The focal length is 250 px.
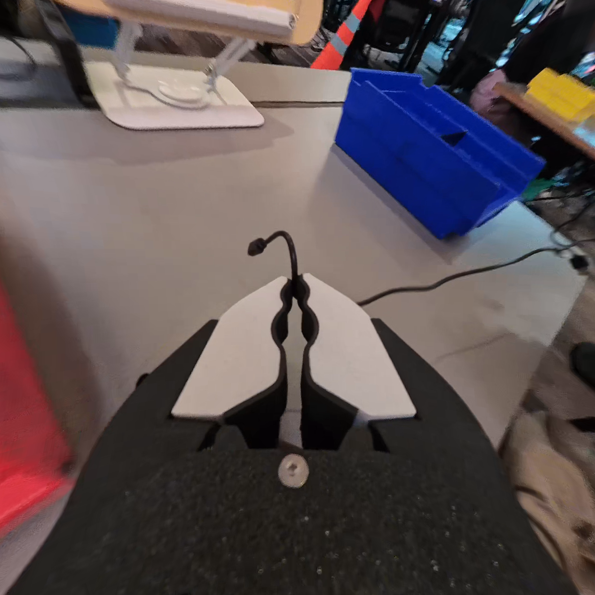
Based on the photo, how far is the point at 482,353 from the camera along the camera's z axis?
0.953 feet

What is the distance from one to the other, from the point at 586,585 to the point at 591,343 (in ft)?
0.882

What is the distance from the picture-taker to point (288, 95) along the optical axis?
1.670 feet

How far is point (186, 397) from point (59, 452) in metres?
0.152

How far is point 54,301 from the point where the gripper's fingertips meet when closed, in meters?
0.192

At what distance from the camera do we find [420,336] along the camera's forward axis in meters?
0.277

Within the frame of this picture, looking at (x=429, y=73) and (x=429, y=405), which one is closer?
(x=429, y=405)

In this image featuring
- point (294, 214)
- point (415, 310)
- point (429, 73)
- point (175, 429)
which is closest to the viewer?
point (175, 429)

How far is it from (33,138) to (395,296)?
0.435m

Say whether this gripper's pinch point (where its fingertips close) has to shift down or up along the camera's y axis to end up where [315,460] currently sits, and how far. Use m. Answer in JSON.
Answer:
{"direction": "down", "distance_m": 0.043}

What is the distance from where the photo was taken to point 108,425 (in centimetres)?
6.0

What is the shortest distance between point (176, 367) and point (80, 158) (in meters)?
0.328

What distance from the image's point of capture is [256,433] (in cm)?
18.3

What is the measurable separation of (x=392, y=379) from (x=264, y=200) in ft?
0.975

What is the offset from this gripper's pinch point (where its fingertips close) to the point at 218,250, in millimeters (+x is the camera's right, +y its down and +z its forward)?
(-80, -39, 117)

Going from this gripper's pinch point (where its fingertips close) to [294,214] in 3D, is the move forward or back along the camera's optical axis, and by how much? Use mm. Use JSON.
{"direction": "forward", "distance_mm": 181}

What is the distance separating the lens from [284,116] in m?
0.457

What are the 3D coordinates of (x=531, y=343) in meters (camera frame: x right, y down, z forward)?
(0.304, 0.060, 0.324)

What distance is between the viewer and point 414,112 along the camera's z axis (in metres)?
0.504

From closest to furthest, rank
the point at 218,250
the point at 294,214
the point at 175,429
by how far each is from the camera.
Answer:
the point at 175,429, the point at 218,250, the point at 294,214

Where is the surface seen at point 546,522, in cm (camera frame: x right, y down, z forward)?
(22.6, 20.4, 22.6)

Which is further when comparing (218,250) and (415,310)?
(415,310)

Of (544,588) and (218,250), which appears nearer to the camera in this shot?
(544,588)

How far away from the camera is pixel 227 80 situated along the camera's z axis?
18.06 inches

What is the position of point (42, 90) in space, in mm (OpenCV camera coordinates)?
(-318, -257, 311)

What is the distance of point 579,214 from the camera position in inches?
91.57

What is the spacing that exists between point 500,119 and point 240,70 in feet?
5.791
